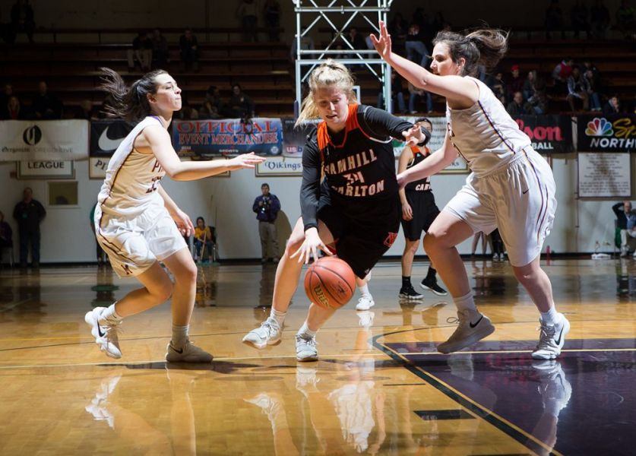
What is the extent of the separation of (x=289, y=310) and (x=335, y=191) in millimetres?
3024

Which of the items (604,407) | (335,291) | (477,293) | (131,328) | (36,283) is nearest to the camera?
(604,407)

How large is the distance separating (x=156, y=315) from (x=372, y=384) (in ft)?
12.0

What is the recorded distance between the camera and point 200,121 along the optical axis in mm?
16891

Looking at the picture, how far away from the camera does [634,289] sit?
8.83m

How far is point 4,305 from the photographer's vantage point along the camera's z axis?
8227mm

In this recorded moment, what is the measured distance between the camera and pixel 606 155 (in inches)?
711

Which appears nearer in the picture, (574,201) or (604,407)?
(604,407)

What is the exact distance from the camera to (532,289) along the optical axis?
432 centimetres

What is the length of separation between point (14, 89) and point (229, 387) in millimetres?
16990

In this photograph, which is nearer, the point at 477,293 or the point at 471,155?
the point at 471,155

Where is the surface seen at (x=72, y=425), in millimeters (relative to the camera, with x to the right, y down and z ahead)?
(-969, 782, 3031)

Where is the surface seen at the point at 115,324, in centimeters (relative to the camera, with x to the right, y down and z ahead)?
(-118, 57, 448)

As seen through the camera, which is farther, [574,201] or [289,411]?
[574,201]

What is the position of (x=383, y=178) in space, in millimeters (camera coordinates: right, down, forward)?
(359, -269, 4219)

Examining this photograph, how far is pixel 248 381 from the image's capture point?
386 centimetres

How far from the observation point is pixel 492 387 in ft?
11.7

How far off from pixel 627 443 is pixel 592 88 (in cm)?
1725

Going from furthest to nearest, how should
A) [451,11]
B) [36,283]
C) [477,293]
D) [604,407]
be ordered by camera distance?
[451,11] > [36,283] > [477,293] > [604,407]

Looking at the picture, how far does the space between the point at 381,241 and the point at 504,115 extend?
0.96m

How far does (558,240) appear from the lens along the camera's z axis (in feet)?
60.1

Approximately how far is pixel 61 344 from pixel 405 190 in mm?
4007

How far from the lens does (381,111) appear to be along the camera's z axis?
13.6 feet
